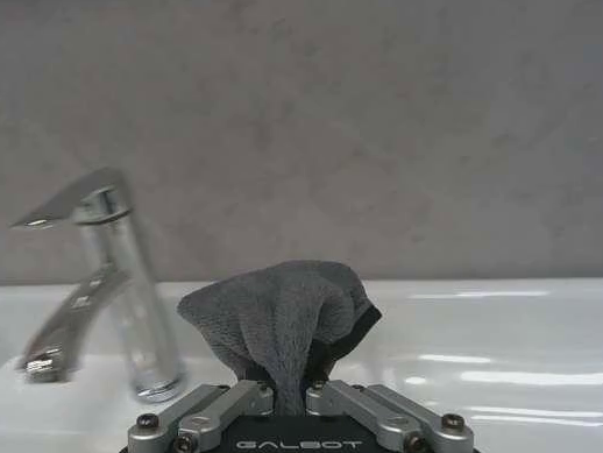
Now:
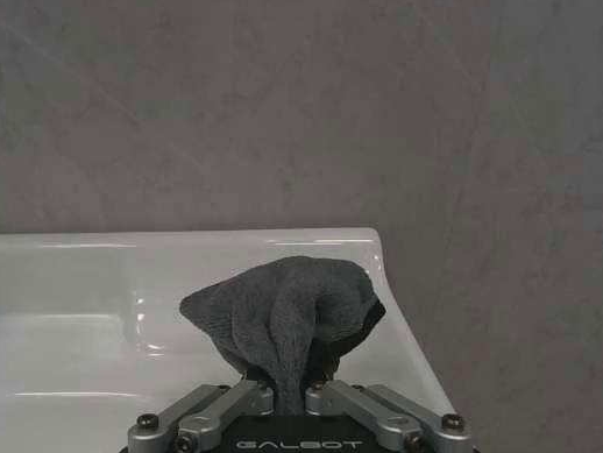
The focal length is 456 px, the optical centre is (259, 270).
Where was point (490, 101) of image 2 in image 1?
out of view
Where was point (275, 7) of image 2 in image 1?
[568, 42]
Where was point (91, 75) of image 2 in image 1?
[357, 128]
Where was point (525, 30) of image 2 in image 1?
out of view
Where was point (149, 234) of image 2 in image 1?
[396, 284]
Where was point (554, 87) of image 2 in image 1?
out of view
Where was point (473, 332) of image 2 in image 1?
out of view
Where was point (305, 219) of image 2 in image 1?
[572, 269]
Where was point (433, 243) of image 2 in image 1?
out of view
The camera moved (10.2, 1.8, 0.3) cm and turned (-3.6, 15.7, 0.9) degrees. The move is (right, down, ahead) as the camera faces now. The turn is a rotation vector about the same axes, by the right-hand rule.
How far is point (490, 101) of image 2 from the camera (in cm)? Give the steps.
Match in image 1: out of view, so can't triangulate
Estimated depth: about 36.7 cm
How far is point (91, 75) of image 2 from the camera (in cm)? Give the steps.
Match in image 1: (357, 128)
Lens distortion: small
Without the rotation = (357, 128) rotated by (3.6, -15.7, -0.9) degrees = (229, 98)
Parallax in x = 229 - 91 = 138 px
Pixels from centre = 229 - 259 = -30 px
Depth = (focal length * move right - pixels from centre * move ahead) / parallax = (456 * 10.2 - (-30) * 0.3) / 138 = (4651.2 - (-9)) / 138 = 4660.2 / 138 = 33.8 cm
